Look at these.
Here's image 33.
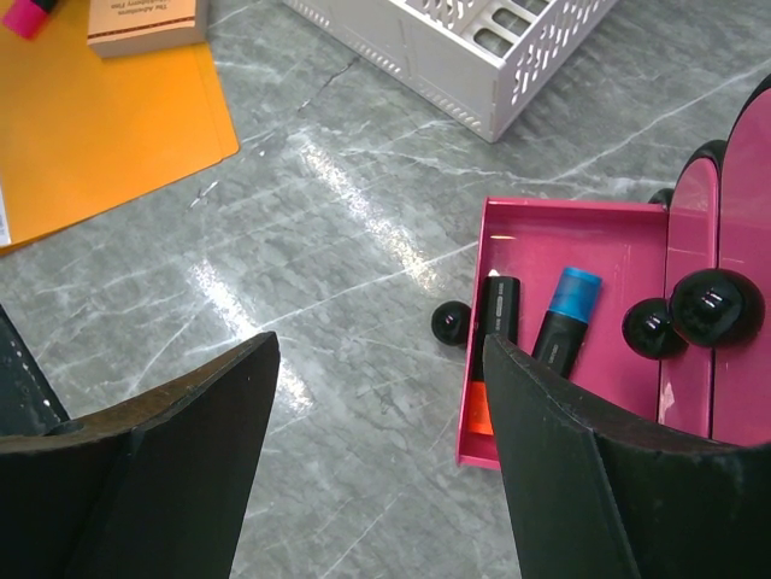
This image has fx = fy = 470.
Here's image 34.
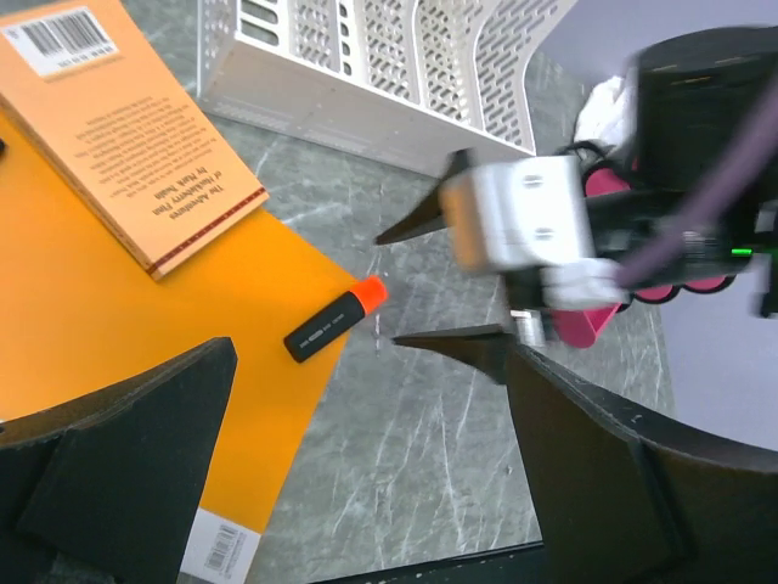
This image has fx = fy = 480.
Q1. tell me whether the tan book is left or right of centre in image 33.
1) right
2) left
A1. 2

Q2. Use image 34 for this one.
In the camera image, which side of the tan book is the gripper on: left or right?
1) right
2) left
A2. 1

